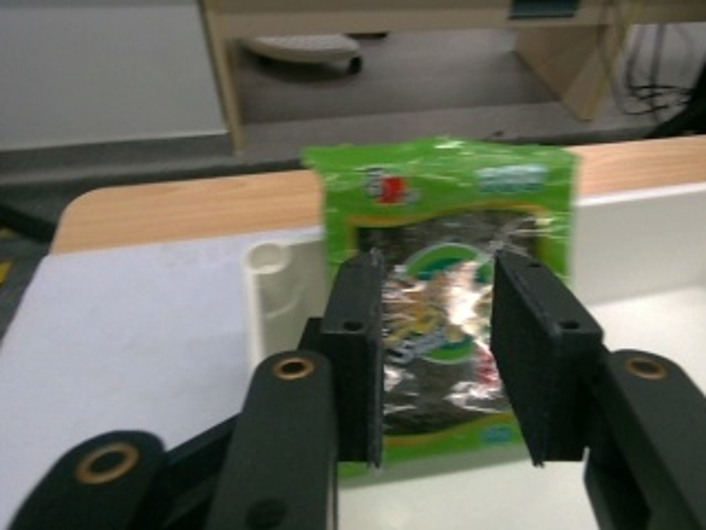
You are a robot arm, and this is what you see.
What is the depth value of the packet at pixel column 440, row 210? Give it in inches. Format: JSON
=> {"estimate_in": 7.6}
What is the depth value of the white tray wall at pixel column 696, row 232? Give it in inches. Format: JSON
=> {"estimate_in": 9.9}
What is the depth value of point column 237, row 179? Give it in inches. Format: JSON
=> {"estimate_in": 15.4}
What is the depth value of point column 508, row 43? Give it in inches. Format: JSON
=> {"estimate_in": 78.4}
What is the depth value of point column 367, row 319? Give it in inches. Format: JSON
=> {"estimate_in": 3.1}
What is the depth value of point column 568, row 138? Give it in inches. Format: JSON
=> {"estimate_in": 59.9}
